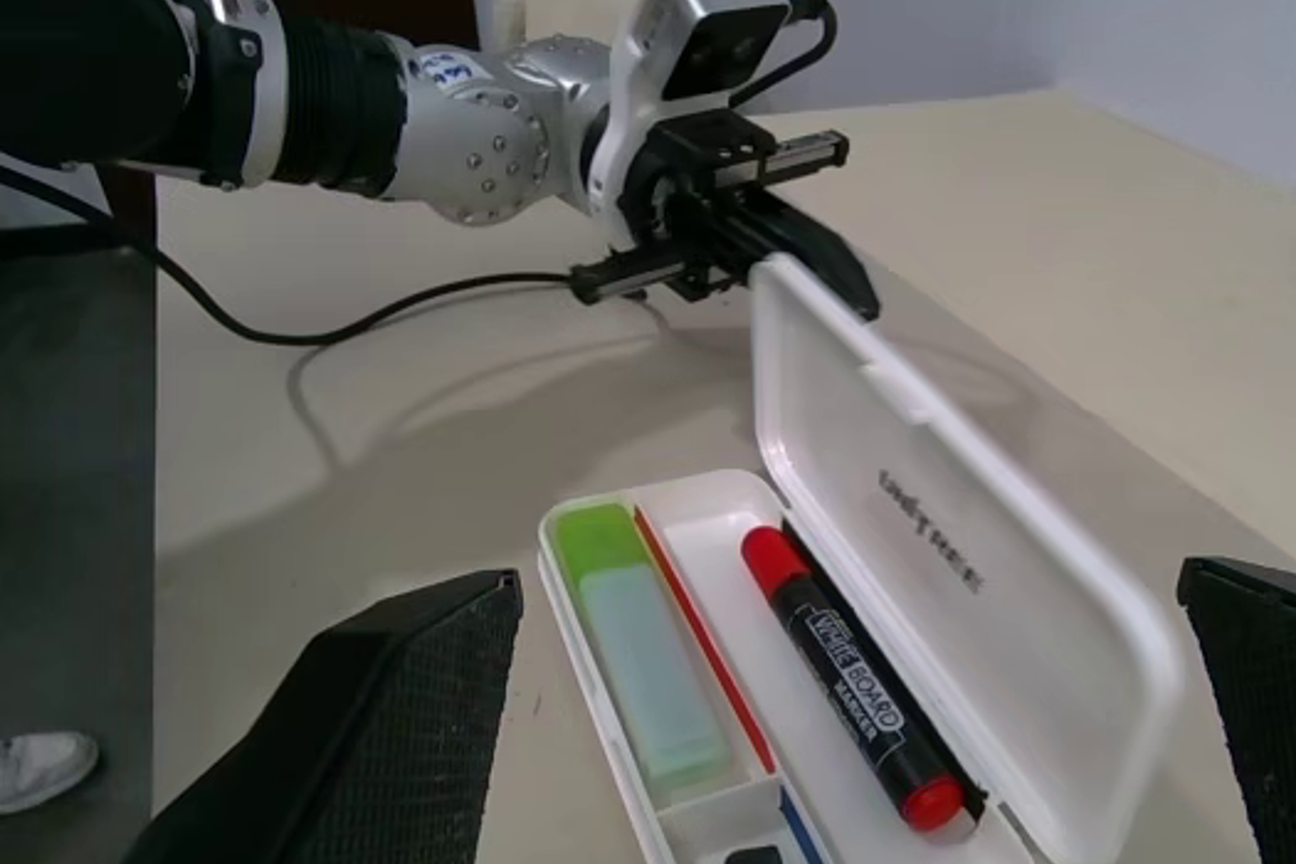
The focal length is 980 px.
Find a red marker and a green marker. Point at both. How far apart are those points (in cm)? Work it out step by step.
Red marker: pixel (870, 699), depth ≈ 28.4 cm
Green marker: pixel (660, 699), depth ≈ 29.7 cm
Offset across the image ≈ 6.3 cm
Depth offset = 29.7 − 28.4 = 1.3 cm
Distance = √(offset across the image² + depth offset²) = √(6.3² + 1.3²) = 6.4 cm
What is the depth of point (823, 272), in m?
0.341
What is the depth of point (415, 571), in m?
0.347
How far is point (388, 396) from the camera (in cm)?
43.0
